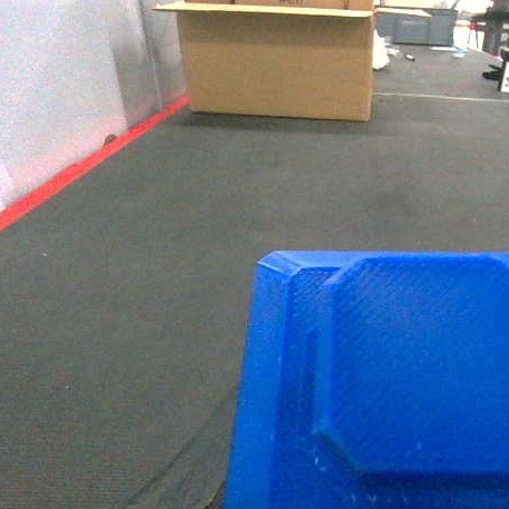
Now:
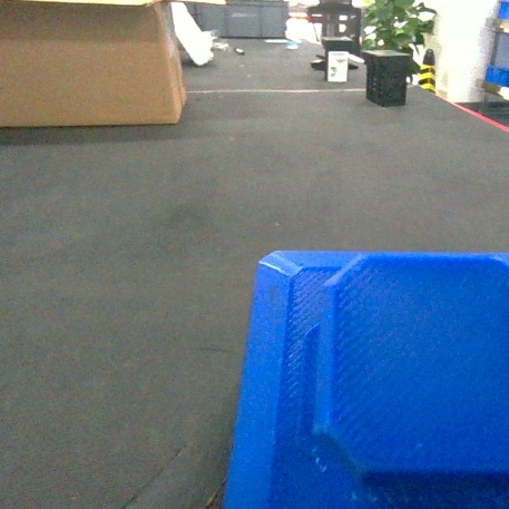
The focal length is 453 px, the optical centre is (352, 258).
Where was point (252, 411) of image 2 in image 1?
on the gripper
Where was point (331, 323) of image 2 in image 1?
moved
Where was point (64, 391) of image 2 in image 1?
hidden
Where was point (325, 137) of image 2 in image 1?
[507, 145]
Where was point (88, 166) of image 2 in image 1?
[303, 151]
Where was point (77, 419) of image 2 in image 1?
hidden
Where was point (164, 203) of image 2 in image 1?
[371, 189]
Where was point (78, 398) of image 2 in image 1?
hidden
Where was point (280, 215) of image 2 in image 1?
[476, 212]
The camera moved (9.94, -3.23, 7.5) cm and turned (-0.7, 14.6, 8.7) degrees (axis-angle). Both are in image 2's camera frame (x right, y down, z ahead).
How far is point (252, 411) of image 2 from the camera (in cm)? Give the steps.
In image 1: it moves with the camera, so can't triangulate
Depth by eye ≈ 7.3 cm
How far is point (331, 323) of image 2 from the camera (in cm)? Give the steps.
In image 1: it moved, so can't triangulate
Depth by eye ≈ 7.4 cm
